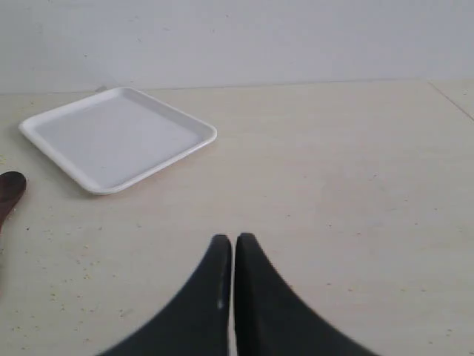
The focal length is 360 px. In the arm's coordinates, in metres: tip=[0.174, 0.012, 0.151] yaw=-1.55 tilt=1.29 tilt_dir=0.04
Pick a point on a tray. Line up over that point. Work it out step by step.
Tray: pixel (118, 136)
Spot straight below the gripper: below the picture
Error right in the picture ≈ -0.175 m
Error up in the picture ≈ 0.373 m
Picture right, in the arm's axes = (cos(yaw), sin(yaw)) = (cos(-1.55), sin(-1.55)) = (0.021, -1.000)
Picture up, in the arm's axes = (-sin(yaw), cos(yaw)) = (1.000, 0.021)
Move = error right × picture right + error up × picture up = -0.175 × (0.021, -1.000) + 0.373 × (1.000, 0.021) = (0.369, 0.183) m
Target = tip + move = (0.174, 0.012) + (0.369, 0.183) = (0.543, 0.195) m
Distance to move = √(0.369² + 0.183²) = 0.412 m
Lined up before moving (within 0.02 m)? 0.412 ≥ 0.02, so no
